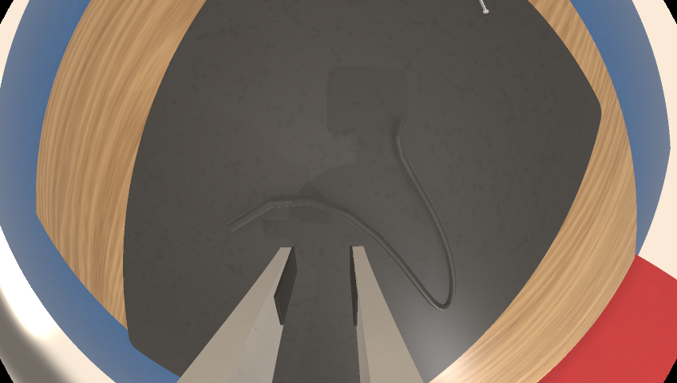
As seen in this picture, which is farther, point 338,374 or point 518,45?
point 338,374

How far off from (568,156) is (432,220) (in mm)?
179

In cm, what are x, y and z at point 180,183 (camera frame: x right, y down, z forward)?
(-11.9, -0.6, 15.0)

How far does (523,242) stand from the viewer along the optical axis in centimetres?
17.7

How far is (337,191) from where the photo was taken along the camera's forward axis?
0.513ft

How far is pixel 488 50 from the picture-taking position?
133 millimetres

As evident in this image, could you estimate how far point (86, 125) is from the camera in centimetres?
13.0

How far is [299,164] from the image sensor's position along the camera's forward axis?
0.495 feet

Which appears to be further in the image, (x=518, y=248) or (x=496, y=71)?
(x=518, y=248)

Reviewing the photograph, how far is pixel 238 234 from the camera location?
0.16 m

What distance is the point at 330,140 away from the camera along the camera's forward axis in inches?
5.82

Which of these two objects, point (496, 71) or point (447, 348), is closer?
point (496, 71)

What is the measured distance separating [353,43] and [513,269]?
0.819 feet

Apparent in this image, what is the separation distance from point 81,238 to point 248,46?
0.987 feet

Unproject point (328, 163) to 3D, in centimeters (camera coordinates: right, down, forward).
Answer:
(-0.6, -1.8, 15.1)

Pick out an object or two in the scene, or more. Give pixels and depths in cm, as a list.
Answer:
- bolt (484,7): 12.0 cm

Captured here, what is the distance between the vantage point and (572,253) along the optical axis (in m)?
0.19

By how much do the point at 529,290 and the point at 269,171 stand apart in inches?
12.08
